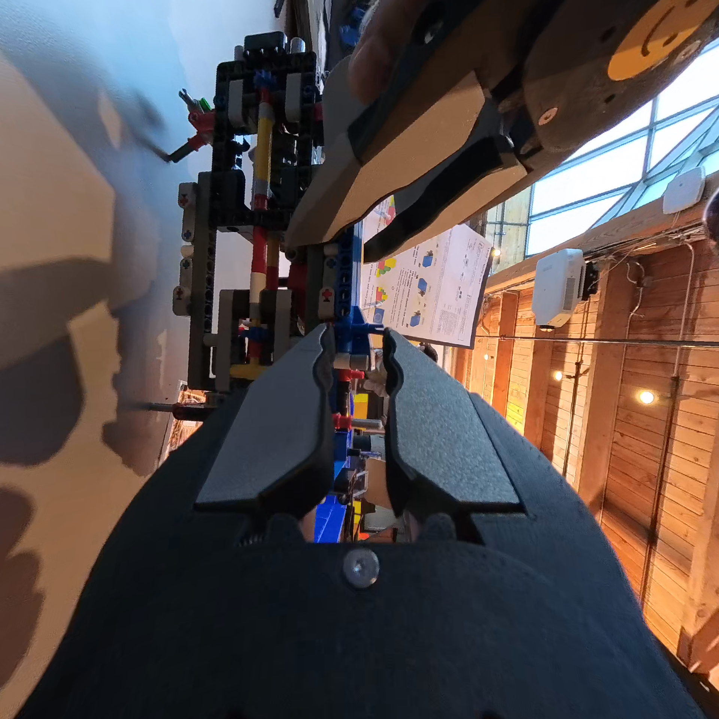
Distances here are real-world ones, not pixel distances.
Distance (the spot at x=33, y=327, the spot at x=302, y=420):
116mm.
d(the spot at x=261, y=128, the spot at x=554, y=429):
5076mm.
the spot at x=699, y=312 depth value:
2482mm.
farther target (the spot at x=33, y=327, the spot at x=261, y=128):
The spot at x=261, y=128.
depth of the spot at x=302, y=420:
83mm.
